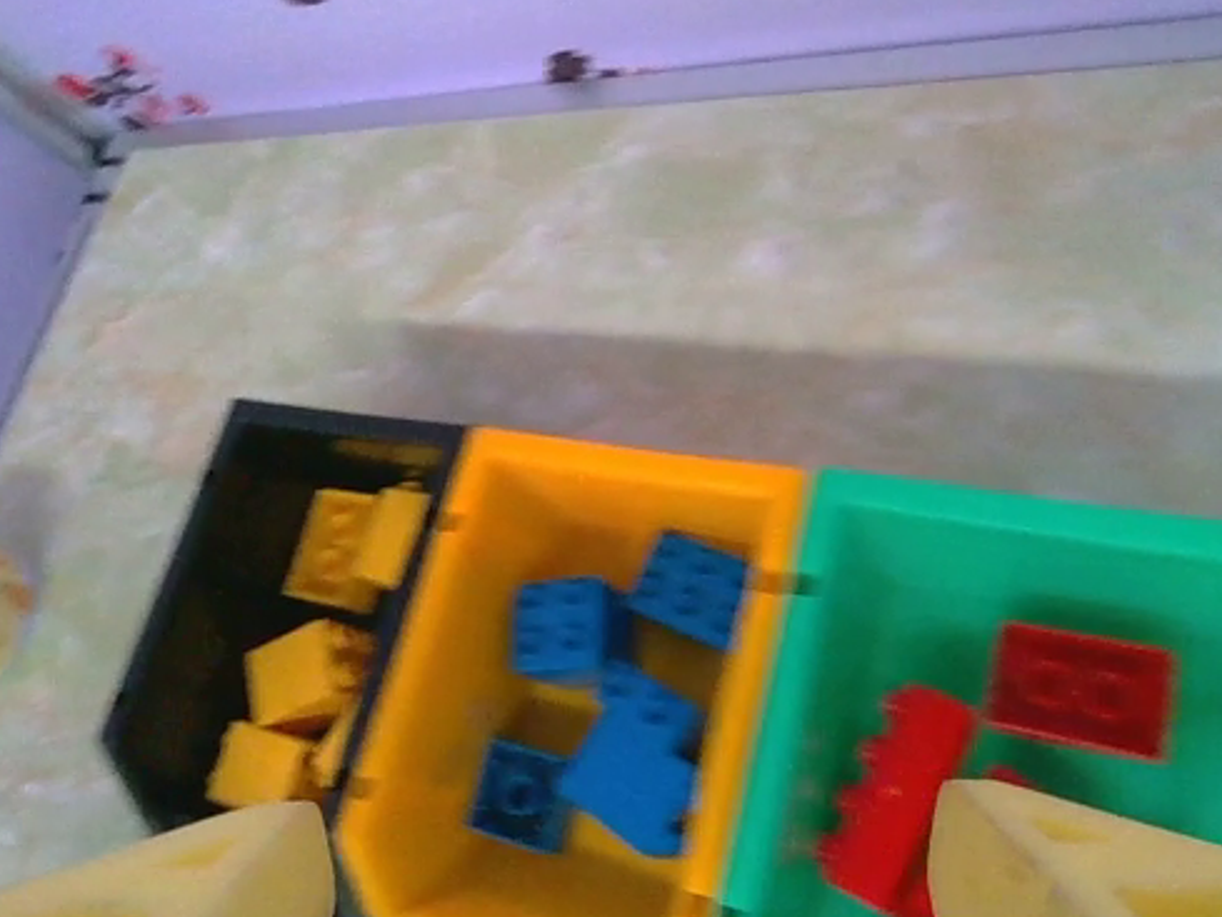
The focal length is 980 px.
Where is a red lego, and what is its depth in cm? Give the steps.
Pixel: (1070, 690)
Endpoints: (1072, 743), (1092, 635)
Size in the image = √((1092 - 1072)² + (743 - 635)²) = 110 px
True size ≈ 3.2 cm
Depth = focal length × true size / size in the image = 980 × 3.2 / 110 = 28.5 cm
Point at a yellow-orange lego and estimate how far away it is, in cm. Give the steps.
Pixel: (321, 578)
Endpoints: (327, 602), (354, 493)
Size in the image = √((354 - 327)² + (602 - 493)²) = 112 px
True size ≈ 4.8 cm
Depth = focal length × true size / size in the image = 980 × 4.8 / 112 = 42.0 cm
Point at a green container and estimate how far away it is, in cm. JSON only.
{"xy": [915, 568], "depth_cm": 30.9}
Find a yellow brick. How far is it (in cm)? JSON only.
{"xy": [261, 765], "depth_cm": 37.8}
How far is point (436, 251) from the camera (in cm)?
49.0
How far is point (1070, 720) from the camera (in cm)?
28.2
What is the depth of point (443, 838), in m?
0.333
